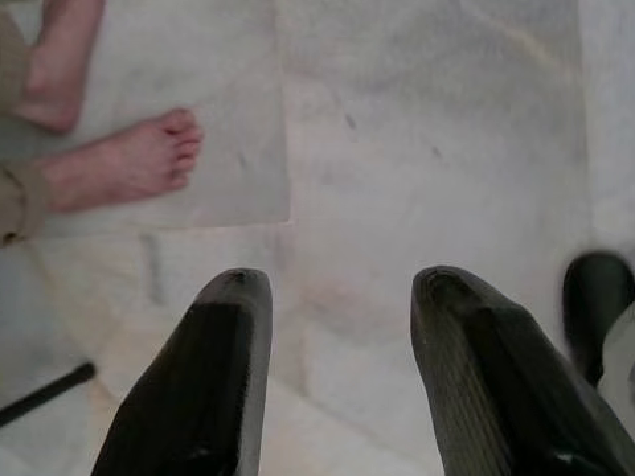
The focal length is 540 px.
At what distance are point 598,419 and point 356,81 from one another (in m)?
0.603

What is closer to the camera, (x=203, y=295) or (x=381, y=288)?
(x=203, y=295)

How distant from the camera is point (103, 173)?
2.181 ft

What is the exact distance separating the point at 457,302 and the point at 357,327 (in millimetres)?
575

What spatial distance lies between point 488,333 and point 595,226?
579 mm

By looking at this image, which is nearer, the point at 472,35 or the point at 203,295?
the point at 203,295

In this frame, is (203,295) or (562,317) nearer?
(203,295)

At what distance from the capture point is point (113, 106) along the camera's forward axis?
70.8 cm

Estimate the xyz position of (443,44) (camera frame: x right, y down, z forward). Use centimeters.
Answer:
(14.0, -21.6, 60.2)

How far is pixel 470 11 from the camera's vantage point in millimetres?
594

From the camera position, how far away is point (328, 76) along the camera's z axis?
25.03 inches

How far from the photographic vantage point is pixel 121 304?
2.423 ft

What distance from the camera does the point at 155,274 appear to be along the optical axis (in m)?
0.713

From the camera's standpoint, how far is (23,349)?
806 mm

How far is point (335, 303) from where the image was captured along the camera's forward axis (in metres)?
0.650

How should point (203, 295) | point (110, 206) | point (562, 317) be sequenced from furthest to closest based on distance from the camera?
point (110, 206)
point (562, 317)
point (203, 295)

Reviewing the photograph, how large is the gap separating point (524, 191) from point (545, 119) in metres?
0.079

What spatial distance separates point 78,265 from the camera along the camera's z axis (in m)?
0.757

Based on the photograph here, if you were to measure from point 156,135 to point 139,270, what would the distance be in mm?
185

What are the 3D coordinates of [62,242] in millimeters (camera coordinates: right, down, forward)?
(-367, 6, 761)

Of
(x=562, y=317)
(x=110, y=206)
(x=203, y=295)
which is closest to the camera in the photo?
(x=203, y=295)

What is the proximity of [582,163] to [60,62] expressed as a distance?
2.041ft

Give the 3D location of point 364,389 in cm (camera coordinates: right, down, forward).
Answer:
(5.6, 18.3, 64.9)
